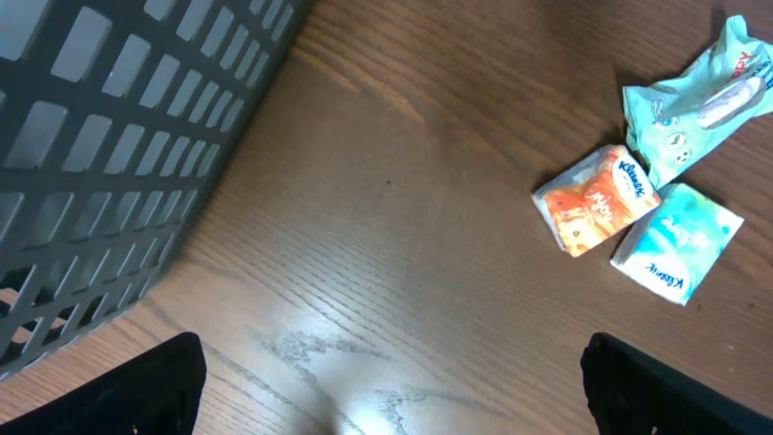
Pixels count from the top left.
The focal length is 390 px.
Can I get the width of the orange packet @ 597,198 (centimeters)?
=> 7.3 cm
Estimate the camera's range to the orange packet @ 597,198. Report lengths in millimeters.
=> 271 mm
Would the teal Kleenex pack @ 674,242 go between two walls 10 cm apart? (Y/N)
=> Y
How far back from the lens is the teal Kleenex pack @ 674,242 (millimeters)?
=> 272 mm
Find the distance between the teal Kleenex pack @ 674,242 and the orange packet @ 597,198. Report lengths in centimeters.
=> 6.3 cm
